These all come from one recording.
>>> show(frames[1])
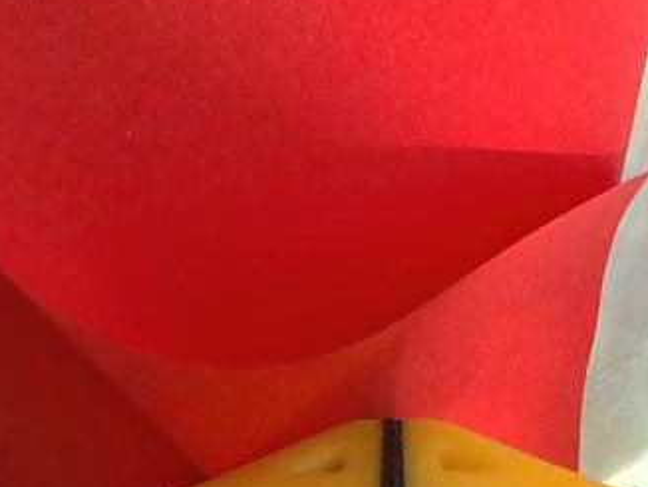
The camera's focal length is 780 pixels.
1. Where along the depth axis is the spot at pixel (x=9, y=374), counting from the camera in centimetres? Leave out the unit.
6.4
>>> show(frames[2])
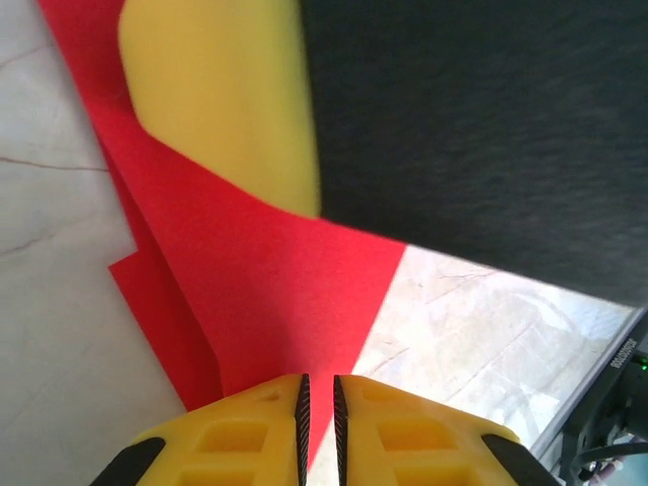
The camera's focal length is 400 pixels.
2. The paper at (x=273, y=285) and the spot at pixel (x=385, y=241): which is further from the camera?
spot at pixel (x=385, y=241)
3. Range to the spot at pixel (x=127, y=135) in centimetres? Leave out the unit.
6.5
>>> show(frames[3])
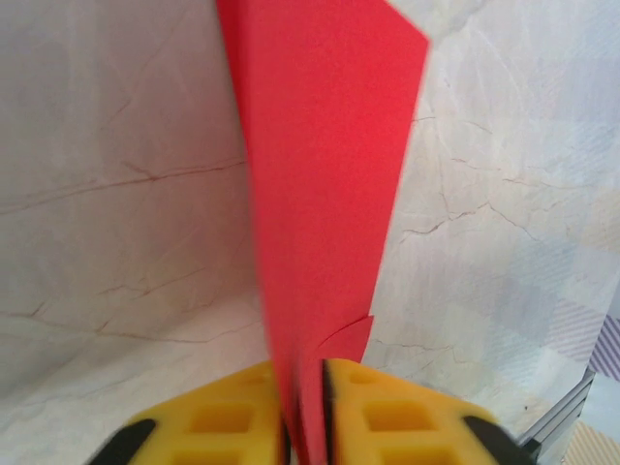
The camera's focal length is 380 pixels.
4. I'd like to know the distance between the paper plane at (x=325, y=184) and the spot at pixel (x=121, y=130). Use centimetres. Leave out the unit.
5.6
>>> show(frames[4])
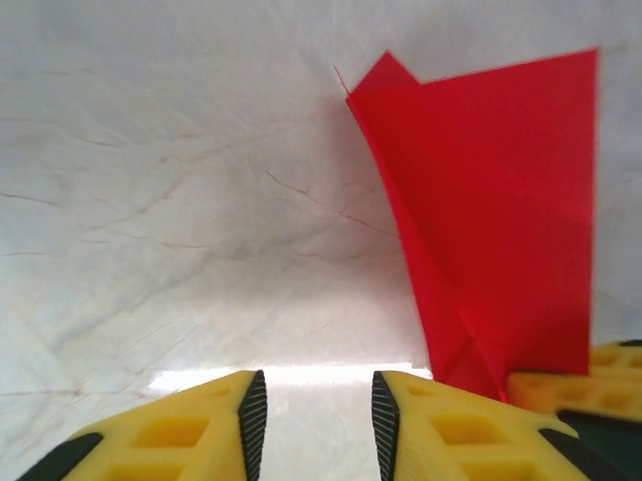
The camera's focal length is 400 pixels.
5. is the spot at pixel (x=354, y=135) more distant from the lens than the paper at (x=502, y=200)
yes
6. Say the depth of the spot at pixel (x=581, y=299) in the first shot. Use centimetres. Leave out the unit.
11.5
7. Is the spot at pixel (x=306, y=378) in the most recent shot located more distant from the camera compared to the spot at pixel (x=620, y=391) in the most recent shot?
yes
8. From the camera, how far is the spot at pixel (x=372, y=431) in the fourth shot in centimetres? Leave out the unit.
15.6
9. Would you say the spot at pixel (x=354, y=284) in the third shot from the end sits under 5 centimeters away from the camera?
no
